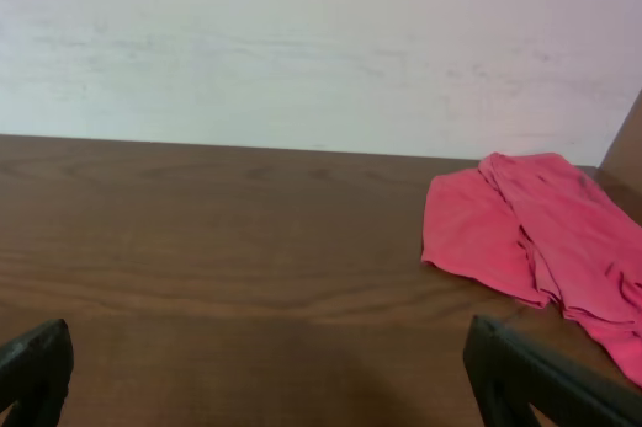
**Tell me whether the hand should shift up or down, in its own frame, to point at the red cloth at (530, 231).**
down

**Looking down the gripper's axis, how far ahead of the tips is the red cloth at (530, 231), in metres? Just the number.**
0.313

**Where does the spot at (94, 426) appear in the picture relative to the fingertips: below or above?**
below

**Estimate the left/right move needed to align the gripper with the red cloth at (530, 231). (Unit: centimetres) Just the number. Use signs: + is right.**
+28.8

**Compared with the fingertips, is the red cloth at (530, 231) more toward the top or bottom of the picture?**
top

